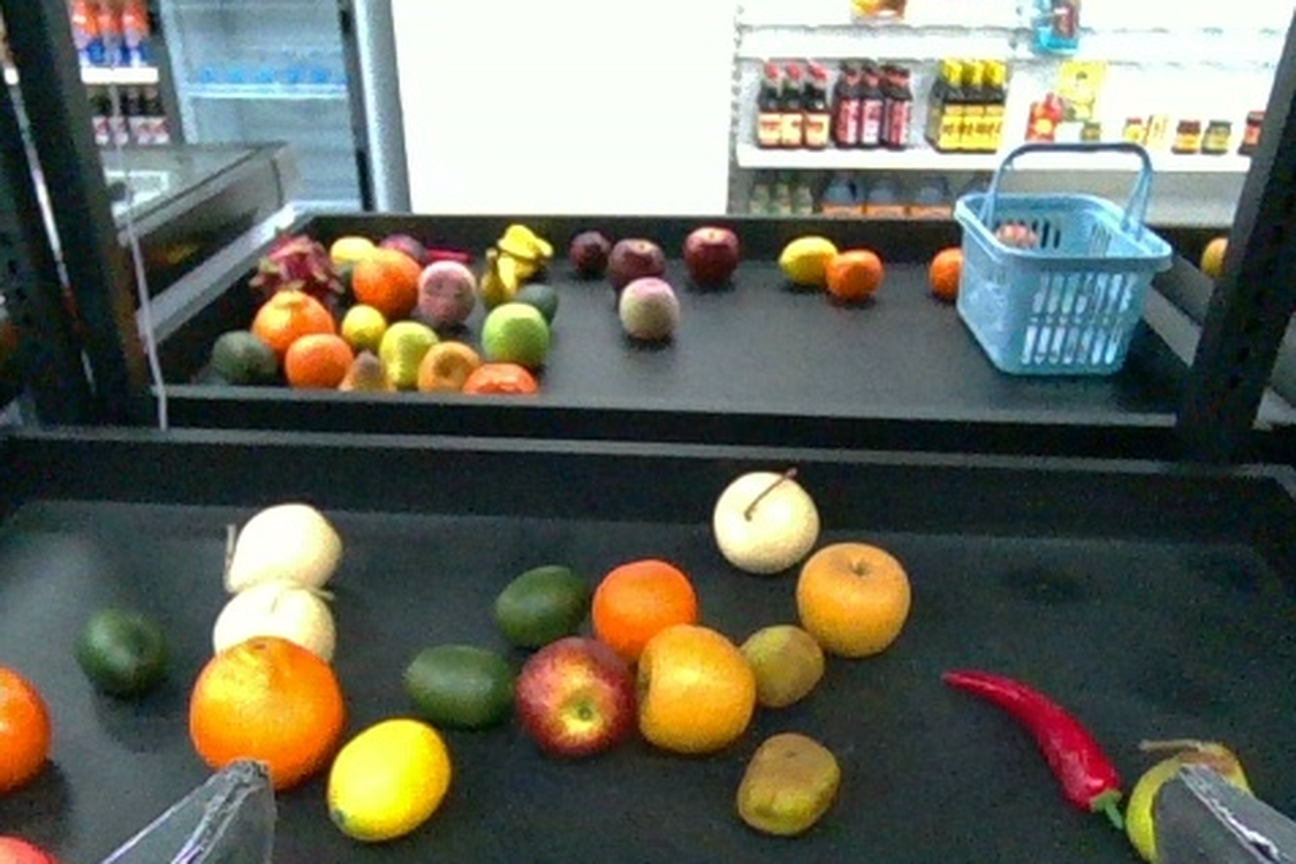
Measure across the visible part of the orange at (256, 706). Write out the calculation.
Physical size ≈ 9.9 cm
Endpoints: (193, 685), (343, 735)
Size in the image = √((343 − 193)² + (735 − 685)²) = 158 px
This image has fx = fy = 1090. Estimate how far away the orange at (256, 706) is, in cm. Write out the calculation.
Distance from the camera = focal length × physical size ÷ size in the image = 1090 × 9.9 ÷ 158 = 68.3 cm
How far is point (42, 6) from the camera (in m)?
0.871
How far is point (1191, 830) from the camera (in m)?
0.100
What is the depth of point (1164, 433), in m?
1.073
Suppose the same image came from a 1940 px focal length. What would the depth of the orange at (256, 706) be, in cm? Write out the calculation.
Distance from the camera = focal length × physical size ÷ size in the image = 1940 × 9.9 ÷ 158 = 121.6 cm
